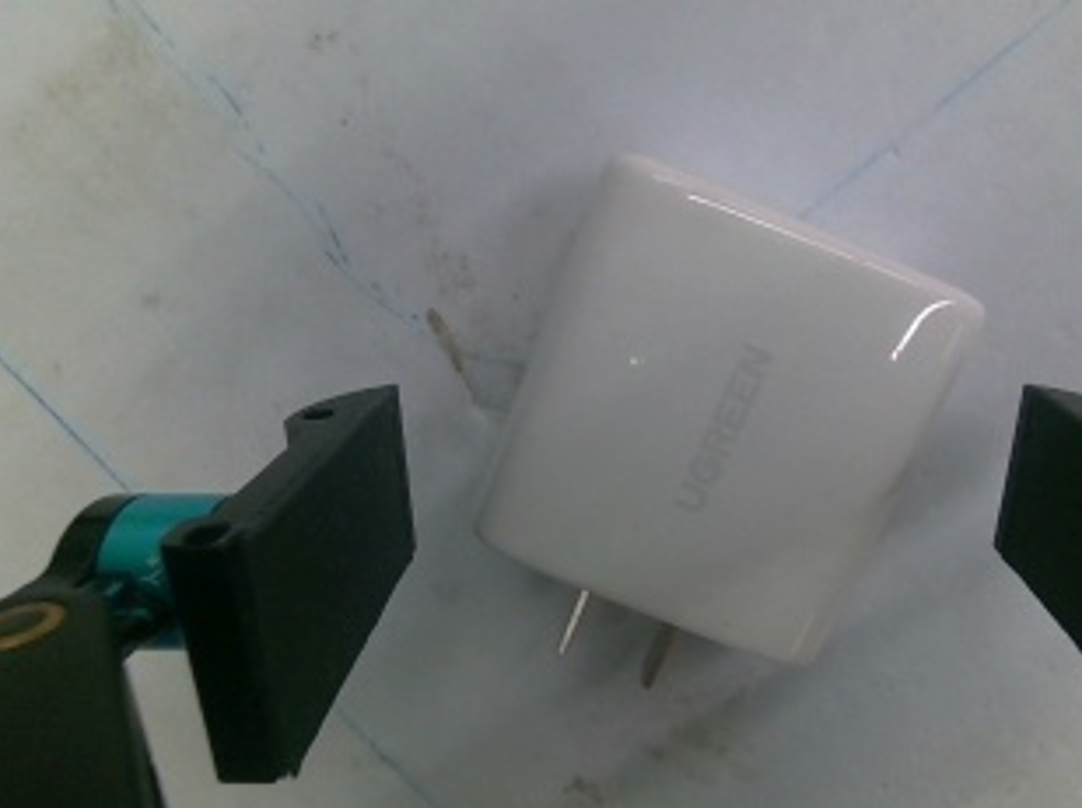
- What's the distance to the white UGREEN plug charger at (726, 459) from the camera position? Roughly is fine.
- roughly 0.09 m
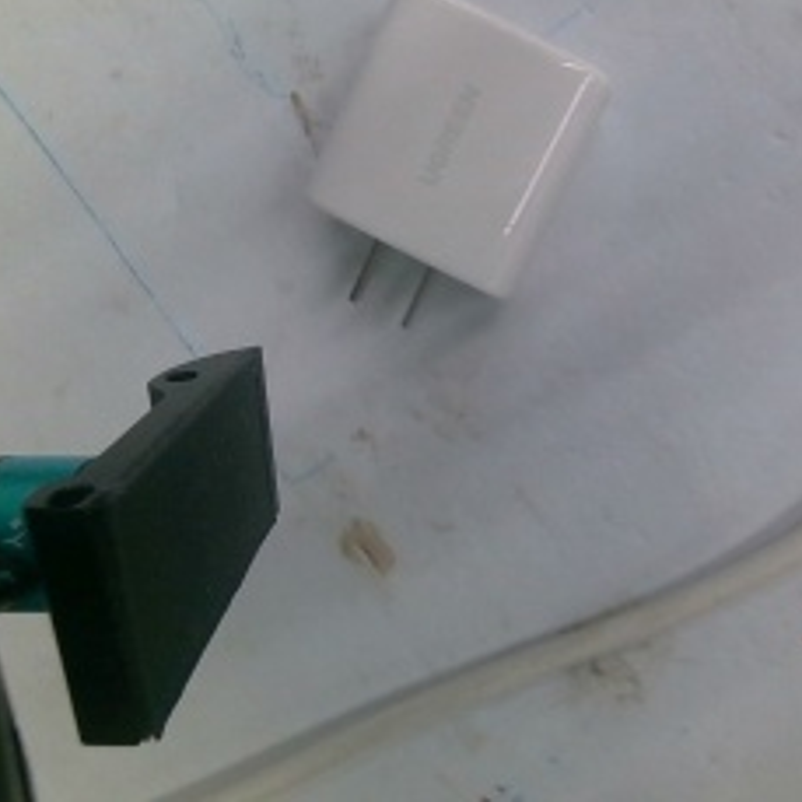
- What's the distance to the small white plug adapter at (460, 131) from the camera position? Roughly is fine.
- roughly 0.15 m
